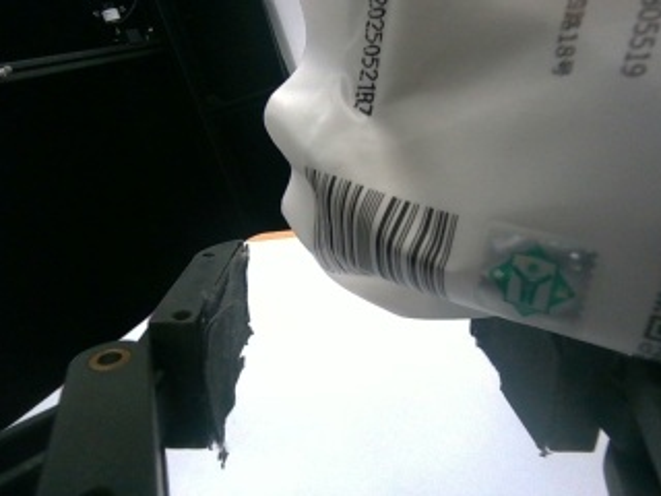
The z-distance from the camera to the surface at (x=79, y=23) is 106.7 centimeters.
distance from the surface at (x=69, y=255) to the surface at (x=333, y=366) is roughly 94.9 centimeters
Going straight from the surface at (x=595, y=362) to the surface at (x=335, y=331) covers 27.9 centimeters.
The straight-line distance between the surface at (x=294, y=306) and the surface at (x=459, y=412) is 18.9 centimeters.
